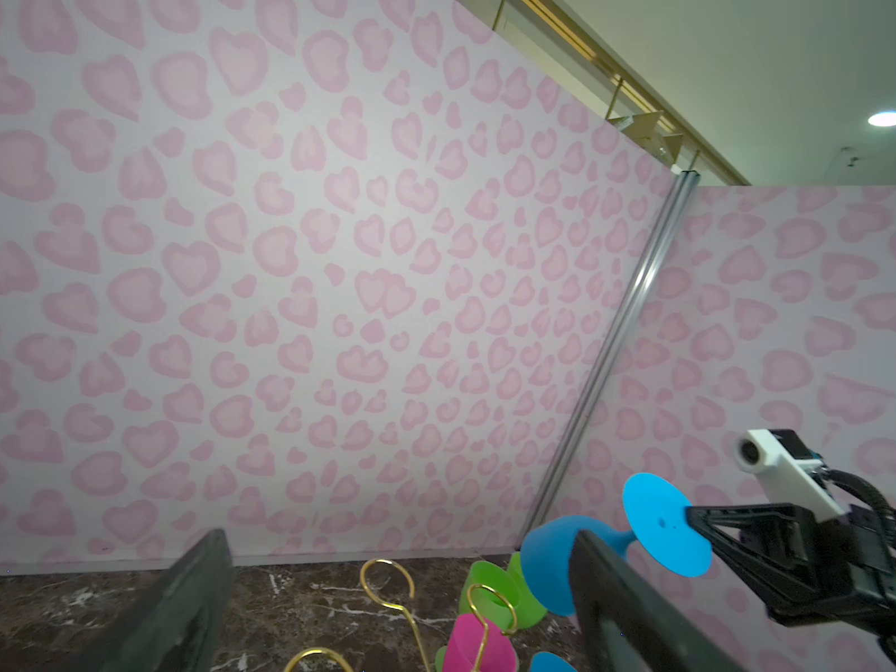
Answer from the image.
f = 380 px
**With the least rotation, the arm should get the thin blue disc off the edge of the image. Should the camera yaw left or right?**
Left.

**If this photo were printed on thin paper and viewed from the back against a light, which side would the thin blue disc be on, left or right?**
Left.

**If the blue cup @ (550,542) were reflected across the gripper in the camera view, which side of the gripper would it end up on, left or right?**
Left.

